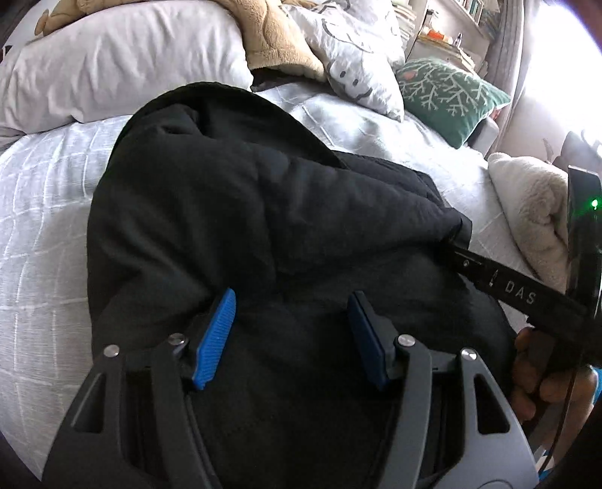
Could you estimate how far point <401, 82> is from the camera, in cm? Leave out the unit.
55.6
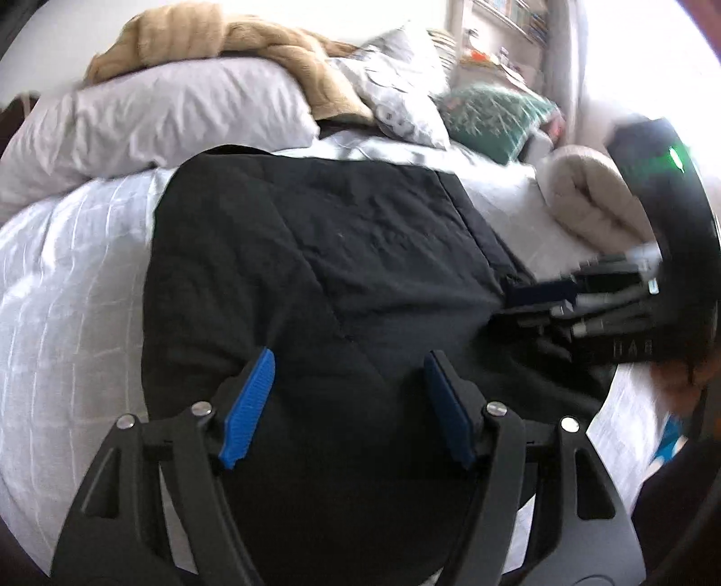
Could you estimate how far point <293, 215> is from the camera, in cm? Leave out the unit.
17.4
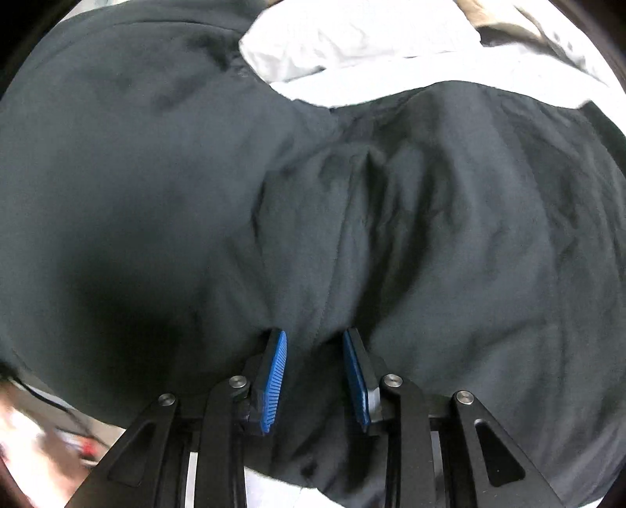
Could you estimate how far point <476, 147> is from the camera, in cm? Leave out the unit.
13.2
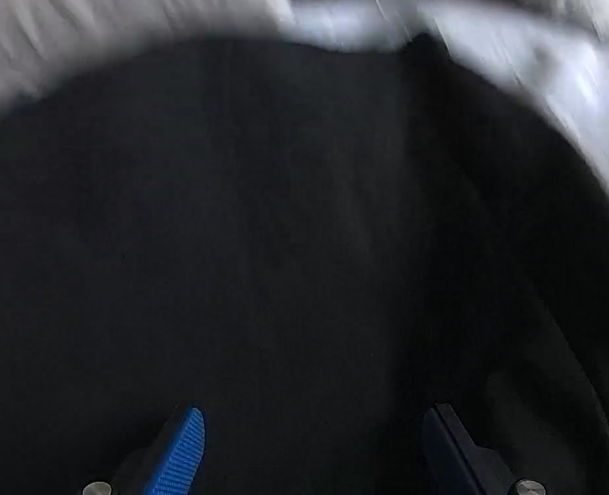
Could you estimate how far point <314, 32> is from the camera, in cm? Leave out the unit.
34.7
